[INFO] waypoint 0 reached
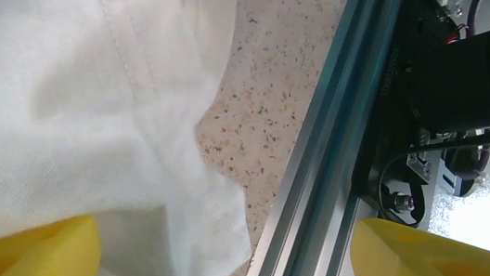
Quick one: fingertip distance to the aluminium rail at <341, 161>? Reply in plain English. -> Estimated at 152 millimeters.
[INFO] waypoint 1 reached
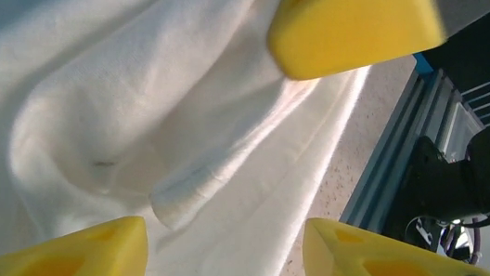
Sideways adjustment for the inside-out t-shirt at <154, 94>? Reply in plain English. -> About 20 millimeters to the left.
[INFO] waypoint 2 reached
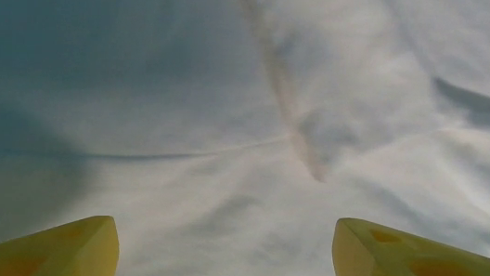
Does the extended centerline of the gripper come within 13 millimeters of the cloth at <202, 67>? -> no
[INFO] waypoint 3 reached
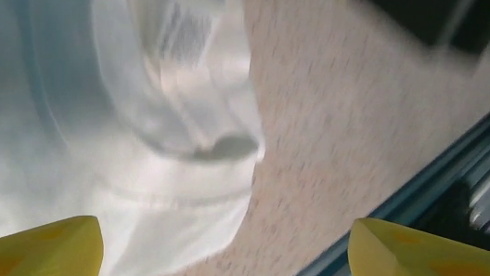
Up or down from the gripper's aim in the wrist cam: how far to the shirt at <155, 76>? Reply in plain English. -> Around 2 millimeters up, I think.
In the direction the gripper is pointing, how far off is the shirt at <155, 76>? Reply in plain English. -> It's 100 millimeters.
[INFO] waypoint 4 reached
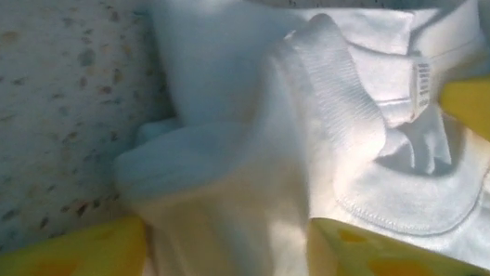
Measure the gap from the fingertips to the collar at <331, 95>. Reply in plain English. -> Roughly 59 millimeters.
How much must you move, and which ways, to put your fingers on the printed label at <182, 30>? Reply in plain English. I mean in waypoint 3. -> Shift 23 millimeters to the left, 21 millimeters up and 118 millimeters forward.
